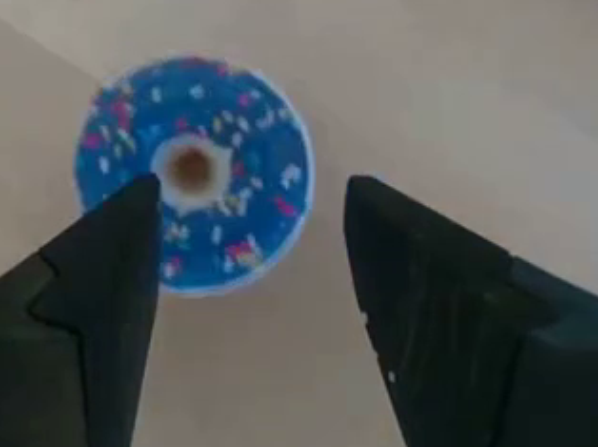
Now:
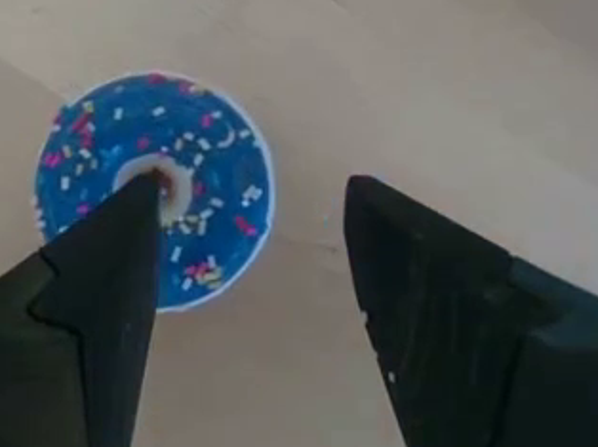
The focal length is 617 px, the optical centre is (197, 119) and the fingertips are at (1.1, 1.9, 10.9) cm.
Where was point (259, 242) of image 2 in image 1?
[299, 223]
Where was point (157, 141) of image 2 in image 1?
[195, 122]
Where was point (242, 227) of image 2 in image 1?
[282, 207]
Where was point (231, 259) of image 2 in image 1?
[270, 240]
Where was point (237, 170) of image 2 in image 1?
[275, 150]
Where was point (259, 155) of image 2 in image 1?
[298, 135]
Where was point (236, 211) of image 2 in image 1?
[275, 191]
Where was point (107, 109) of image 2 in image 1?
[145, 90]
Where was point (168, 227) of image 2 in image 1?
[207, 208]
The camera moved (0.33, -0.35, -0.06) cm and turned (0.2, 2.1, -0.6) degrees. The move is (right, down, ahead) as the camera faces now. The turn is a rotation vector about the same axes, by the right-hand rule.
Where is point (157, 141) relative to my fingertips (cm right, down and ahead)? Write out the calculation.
In image 1: (195, 122)
Lens distortion: small
Without the rotation = (195, 122) rotated by (-0.2, -2.1, 0.6) degrees = (172, 124)
Shift in y = 124 - 141 = -17 px
Pixels from centre = 124 - 119 = 5 px
Depth = (focal length * move down - pixels from centre * move ahead) / shift = (617 * (-0.35) - 5 * (-0.06)) / (-17) = (-215.95 - (-0.3)) / (-17) = -215.65 / (-17) = 12.7 cm
Right of the camera = (x - centre x) * depth / focal length = (157 - 197) * 12.7 / 617 = -0.8 cm
Down from the camera = (y - centre y) * depth / focal length = (141 - 119) * 12.7 / 617 = 0.5 cm
From the fingertips = (right, down, depth) - fingertips = (-0.8, 0.5, 12.7) - (1.1, 1.9, 10.9) = (-1.9, -1.4, 1.8) cm
Between the fingers? no
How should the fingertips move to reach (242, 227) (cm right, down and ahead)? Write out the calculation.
In image 1: (282, 207)
Lens distortion: small
Without the rotation = (282, 207) rotated by (-0.2, -2.1, 0.6) degrees = (258, 210)
Shift in y = 210 - 227 = -17 px
Pixels from centre = 210 - 119 = 91 px
Depth = (focal length * move down - pixels from centre * move ahead) / shift = (617 * (-0.35) - 91 * (-0.06)) / (-17) = (-215.95 - (-5.46)) / (-17) = -210.49 / (-17) = 12.4 cm
Right of the camera = (x - centre x) * depth / focal length = (242 - 197) * 12.4 / 617 = 0.9 cm
Down from the camera = (y - centre y) * depth / focal length = (227 - 119) * 12.4 / 617 = 2.2 cm
From the fingertips = (right, down, depth) - fingertips = (0.9, 2.2, 12.4) - (1.1, 1.9, 10.9) = (-0.2, 0.3, 1.5) cm
Between the fingers? maybe
